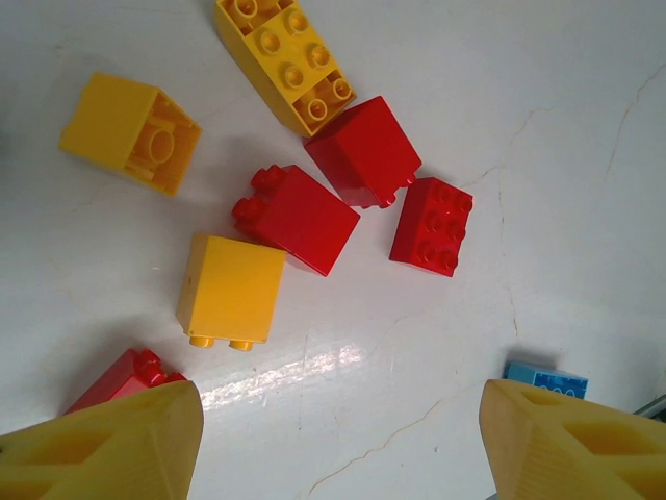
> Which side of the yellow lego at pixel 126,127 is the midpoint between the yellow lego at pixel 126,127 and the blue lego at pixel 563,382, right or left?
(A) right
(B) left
(A) right
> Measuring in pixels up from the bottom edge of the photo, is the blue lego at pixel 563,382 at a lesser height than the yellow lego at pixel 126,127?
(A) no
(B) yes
(B) yes
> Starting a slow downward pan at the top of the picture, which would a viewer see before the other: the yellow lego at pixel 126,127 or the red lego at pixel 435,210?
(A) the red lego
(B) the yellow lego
(B) the yellow lego
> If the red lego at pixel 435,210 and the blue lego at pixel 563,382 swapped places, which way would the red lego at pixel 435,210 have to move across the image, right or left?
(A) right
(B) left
(A) right
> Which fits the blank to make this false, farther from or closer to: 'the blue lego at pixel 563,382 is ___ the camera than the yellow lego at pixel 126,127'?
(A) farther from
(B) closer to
(B) closer to
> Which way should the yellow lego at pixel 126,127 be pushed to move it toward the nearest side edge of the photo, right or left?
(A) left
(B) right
(A) left
